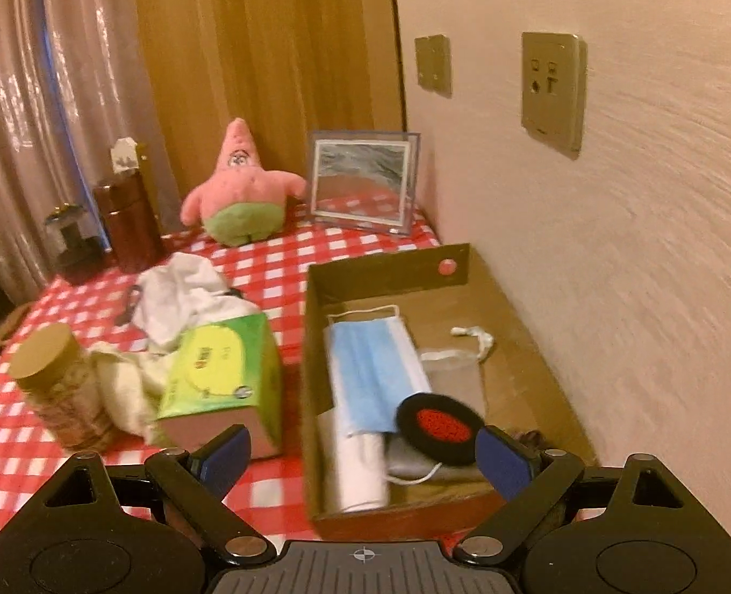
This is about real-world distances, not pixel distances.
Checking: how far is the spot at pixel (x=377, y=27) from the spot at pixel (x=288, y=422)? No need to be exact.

28 inches

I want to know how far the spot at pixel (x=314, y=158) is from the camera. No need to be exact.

28 inches

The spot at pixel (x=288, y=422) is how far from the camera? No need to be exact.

15 inches

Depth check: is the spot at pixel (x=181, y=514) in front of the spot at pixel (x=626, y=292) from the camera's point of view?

yes

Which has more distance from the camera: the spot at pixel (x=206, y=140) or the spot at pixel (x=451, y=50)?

the spot at pixel (x=206, y=140)

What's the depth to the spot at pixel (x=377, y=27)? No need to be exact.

26 inches

